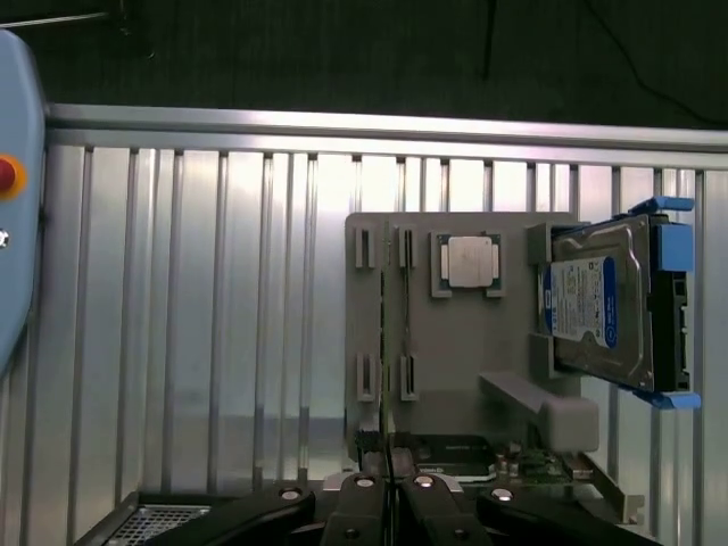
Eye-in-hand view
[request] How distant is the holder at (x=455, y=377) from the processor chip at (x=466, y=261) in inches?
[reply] 4.0 inches
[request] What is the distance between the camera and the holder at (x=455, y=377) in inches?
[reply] 15.4 inches
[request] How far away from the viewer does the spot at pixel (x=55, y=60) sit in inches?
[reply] 48.6 inches
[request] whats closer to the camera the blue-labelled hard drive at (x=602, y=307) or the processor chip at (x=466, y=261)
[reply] The blue-labelled hard drive
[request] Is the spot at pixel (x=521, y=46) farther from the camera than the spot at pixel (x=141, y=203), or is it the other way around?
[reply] The spot at pixel (x=521, y=46)
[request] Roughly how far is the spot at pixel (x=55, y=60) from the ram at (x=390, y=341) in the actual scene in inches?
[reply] 54.6 inches
